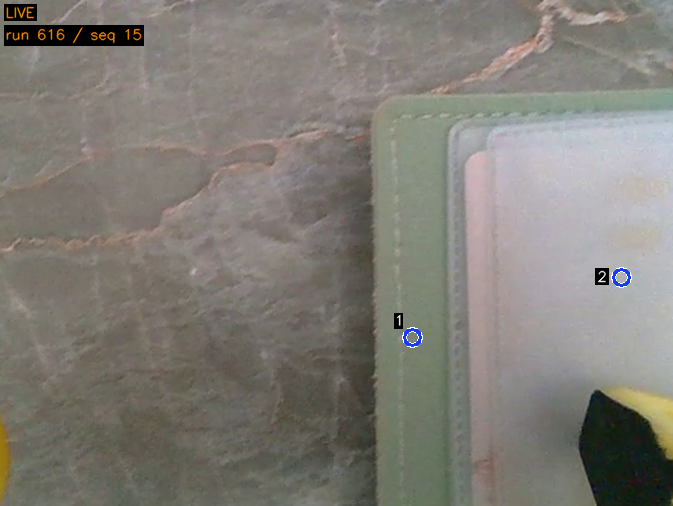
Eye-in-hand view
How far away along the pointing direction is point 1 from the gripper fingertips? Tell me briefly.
About 17 mm.
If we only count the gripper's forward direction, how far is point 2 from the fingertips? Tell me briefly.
About 9 mm.
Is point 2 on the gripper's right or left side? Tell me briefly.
Right, judging by the image.
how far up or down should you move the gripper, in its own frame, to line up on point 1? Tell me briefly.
3 mm up in the tool frame.
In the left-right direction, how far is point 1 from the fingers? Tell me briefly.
Close to 22 mm right.
